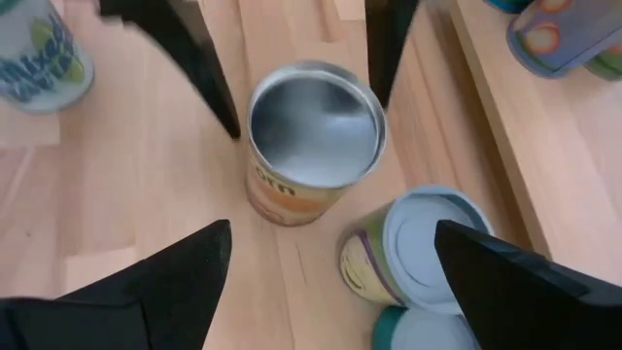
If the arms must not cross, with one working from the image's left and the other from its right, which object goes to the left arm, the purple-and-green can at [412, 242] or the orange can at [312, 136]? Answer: the orange can
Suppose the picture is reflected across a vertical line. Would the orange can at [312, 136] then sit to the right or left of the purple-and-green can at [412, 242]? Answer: right
